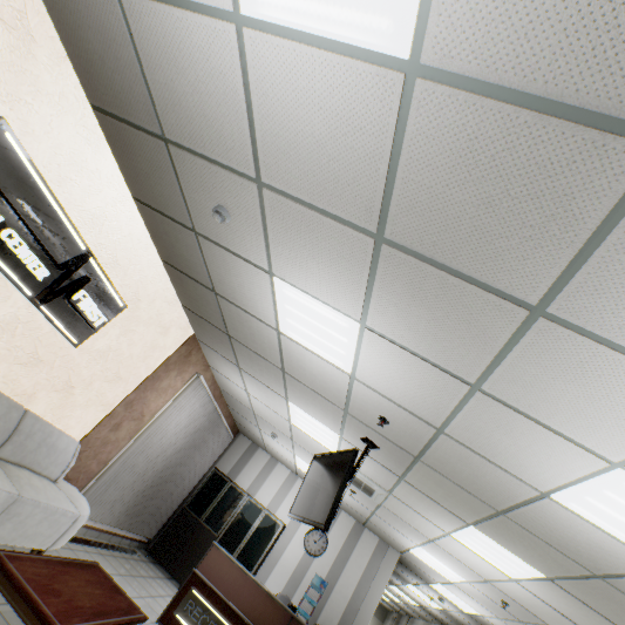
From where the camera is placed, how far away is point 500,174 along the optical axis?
166 cm

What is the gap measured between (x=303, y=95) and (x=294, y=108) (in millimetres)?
105

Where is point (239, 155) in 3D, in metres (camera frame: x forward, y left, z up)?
(2.63, 0.51, 1.12)

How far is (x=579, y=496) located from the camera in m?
3.05

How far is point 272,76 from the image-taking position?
6.61ft

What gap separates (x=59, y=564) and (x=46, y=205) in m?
3.11

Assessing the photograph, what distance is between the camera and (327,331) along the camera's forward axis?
12.0ft

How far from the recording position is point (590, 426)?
243 cm

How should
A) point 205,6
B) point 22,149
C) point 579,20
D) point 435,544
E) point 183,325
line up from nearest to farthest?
point 579,20
point 205,6
point 22,149
point 183,325
point 435,544

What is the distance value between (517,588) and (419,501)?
1952 millimetres

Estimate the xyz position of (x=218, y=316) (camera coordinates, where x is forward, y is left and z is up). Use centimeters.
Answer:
(519, 128, -3)

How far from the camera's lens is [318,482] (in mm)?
4802

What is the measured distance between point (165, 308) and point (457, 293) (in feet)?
14.8

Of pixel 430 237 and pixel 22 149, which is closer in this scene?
pixel 430 237

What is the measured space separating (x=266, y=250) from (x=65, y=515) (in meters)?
3.99

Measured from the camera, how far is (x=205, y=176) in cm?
306

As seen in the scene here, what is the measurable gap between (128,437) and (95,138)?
4.81m

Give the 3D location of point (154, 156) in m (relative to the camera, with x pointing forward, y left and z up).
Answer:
(3.32, 1.40, 1.40)

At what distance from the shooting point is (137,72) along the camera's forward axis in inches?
105

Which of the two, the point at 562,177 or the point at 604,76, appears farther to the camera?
the point at 562,177

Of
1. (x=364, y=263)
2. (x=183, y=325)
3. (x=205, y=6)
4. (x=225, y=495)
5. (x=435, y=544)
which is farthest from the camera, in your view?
(x=225, y=495)

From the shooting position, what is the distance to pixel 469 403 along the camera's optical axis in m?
3.07

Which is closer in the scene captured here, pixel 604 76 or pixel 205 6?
pixel 604 76
